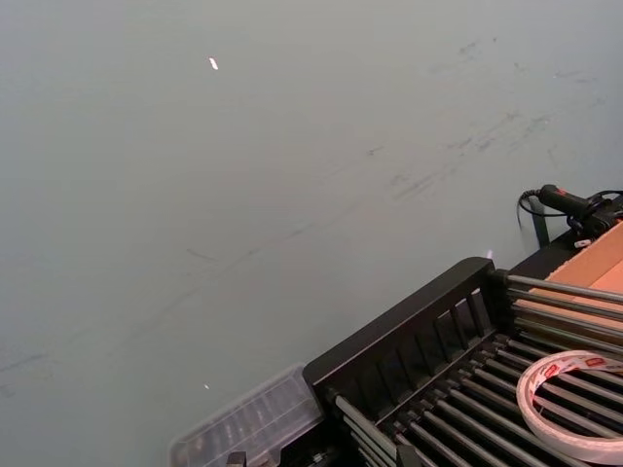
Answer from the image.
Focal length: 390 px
Q1. Estimate depth: point (320, 157). [cm] Just the number.
A1. 43.3

Q2. Point (204, 59) — depth? [cm] Just the number.
A2. 35.2

Q3. Looking at this photo, what's the depth of point (247, 382)? [cm] Just the number.
A3. 48.7

